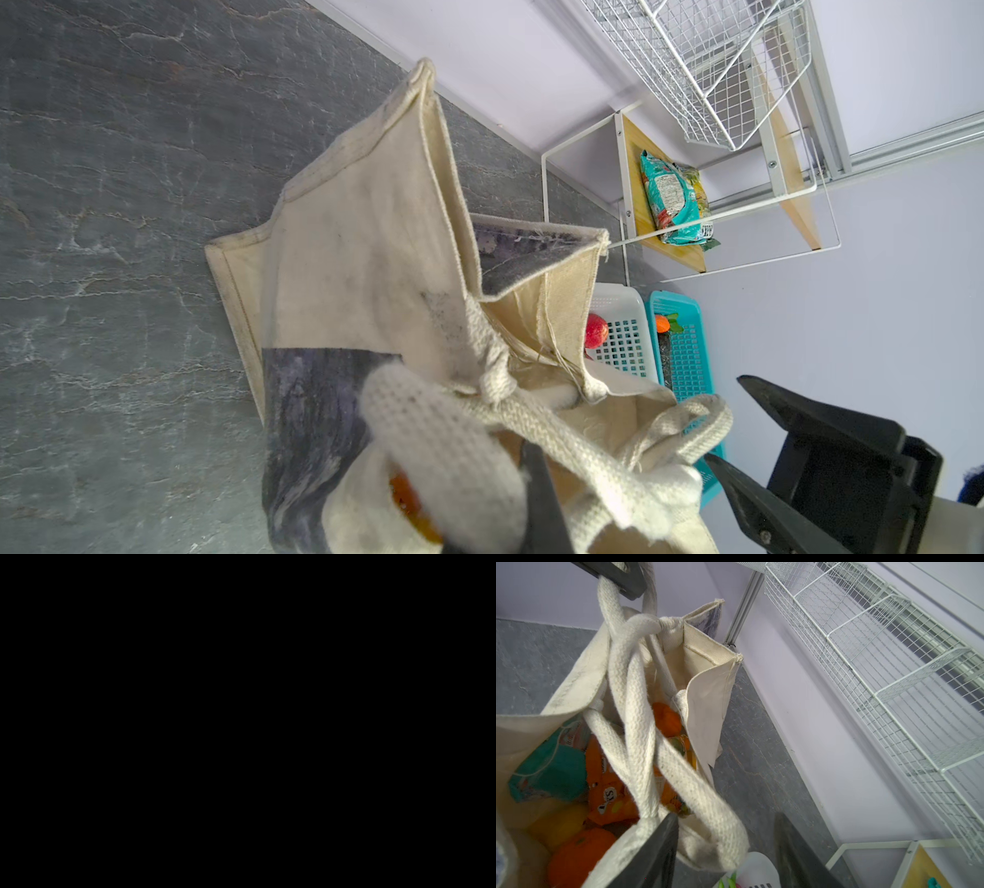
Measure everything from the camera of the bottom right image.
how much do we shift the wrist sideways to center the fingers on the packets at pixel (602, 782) Estimate: 17.5 centimeters left.
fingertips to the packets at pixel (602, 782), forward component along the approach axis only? 13.9 centimeters.
